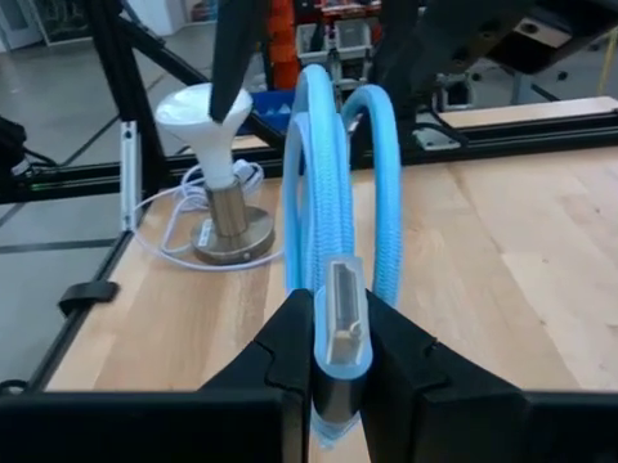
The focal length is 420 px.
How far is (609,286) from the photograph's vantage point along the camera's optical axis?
38.1cm

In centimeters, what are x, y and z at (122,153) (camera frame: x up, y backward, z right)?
(10.6, -55.5, -25.4)

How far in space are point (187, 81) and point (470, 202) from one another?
385 millimetres

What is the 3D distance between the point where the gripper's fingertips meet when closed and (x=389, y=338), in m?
0.035

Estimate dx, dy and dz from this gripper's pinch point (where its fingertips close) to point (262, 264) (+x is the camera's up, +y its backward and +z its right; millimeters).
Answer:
(-17, -343, -57)

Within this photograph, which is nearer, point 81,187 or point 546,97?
point 81,187

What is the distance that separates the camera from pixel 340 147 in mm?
109

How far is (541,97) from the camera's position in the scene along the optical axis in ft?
9.268

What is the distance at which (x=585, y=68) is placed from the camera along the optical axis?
10.397 ft

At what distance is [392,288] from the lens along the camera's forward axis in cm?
11.1

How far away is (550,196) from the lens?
50.5 centimetres

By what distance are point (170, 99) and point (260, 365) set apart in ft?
1.264

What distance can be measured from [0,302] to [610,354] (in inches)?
81.06

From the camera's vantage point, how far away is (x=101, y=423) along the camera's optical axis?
34mm

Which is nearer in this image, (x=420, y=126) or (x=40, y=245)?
(x=420, y=126)

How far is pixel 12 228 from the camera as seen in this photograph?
86.00 inches

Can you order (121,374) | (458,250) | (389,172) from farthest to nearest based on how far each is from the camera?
(458,250), (121,374), (389,172)

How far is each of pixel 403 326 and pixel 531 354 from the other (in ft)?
0.992

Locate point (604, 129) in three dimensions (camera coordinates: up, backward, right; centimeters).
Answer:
(14.2, -59.6, 41.0)

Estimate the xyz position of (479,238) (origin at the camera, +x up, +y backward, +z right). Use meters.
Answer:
(-0.008, -0.452, 0.181)

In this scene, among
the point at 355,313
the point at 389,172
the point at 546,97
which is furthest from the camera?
the point at 546,97

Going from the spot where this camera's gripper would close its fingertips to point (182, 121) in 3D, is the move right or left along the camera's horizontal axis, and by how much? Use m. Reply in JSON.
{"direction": "left", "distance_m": 0.120}

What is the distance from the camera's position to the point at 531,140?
0.592 metres

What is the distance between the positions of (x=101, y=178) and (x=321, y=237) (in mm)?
641

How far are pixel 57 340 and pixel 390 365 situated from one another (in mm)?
417

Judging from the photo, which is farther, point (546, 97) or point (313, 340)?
point (546, 97)

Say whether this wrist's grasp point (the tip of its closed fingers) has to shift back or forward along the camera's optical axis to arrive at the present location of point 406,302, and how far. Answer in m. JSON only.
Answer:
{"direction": "forward", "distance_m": 0.277}
